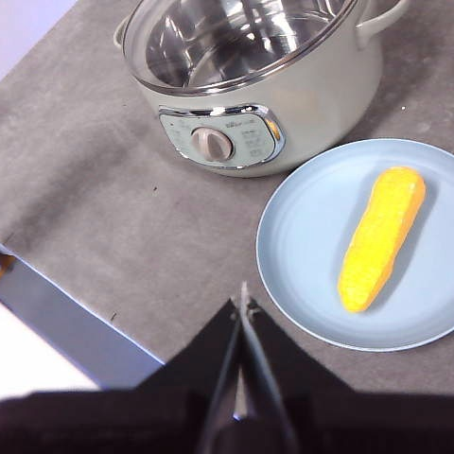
<question>Out of the corn located at (x=380, y=236) and the plate located at (x=301, y=236), which is closer in?</question>
<answer>The corn</answer>
<question>To grasp the corn located at (x=380, y=236), what opening width is needed? (Unit: centimeters)</question>
<answer>3.8 centimetres</answer>
<question>Quick question, how long is the corn located at (x=380, y=236)? (Unit: centimeters)</question>
<answer>13.1 centimetres</answer>
